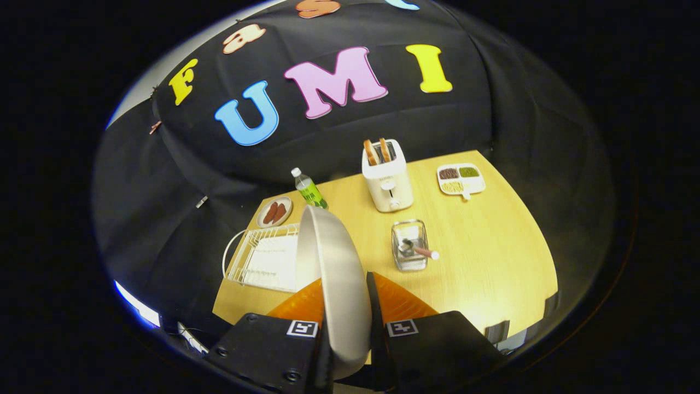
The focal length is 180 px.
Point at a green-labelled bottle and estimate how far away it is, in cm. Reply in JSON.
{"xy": [304, 185], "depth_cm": 57.0}
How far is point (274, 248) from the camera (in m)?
0.561
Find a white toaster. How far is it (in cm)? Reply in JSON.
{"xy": [387, 179], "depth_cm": 45.1}
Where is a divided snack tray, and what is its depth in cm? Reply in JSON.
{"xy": [460, 179], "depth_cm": 49.7}
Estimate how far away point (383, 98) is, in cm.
60.4
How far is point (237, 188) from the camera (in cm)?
93.8
